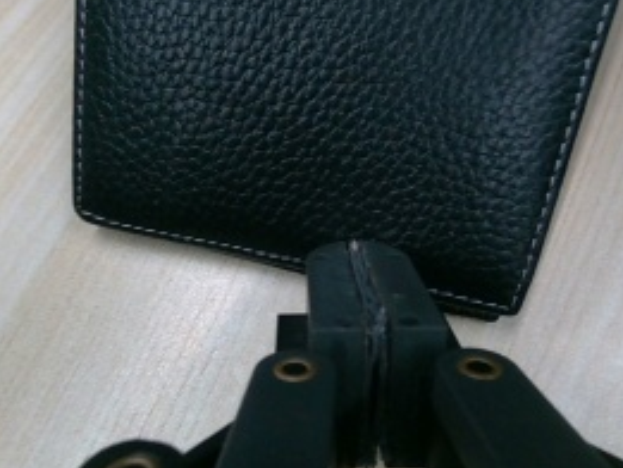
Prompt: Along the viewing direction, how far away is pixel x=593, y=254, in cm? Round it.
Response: It's about 12 cm away.

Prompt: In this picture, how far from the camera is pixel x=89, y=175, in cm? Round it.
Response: 12 cm from the camera.

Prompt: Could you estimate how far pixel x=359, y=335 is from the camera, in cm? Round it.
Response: Somewhere near 7 cm.

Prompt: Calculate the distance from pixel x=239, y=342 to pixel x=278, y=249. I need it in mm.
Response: Close to 22 mm.

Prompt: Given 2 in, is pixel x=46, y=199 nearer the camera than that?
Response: no

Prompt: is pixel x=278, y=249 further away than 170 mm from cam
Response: no

